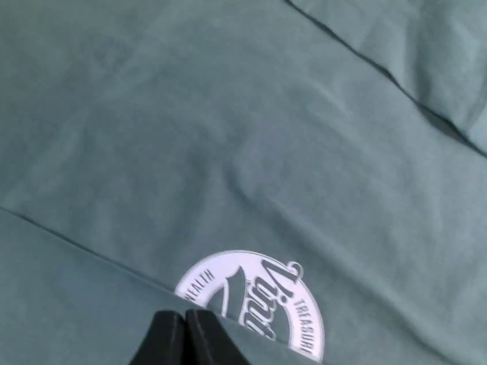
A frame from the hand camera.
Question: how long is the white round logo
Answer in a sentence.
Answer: Based on the photo, the length of the white round logo is estimated at 72 mm.

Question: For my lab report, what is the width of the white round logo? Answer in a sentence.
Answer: To fit around the white round logo, the fingers should spread 41 mm.

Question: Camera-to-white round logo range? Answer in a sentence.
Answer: The white round logo lies at roughly 285 mm from the camera.

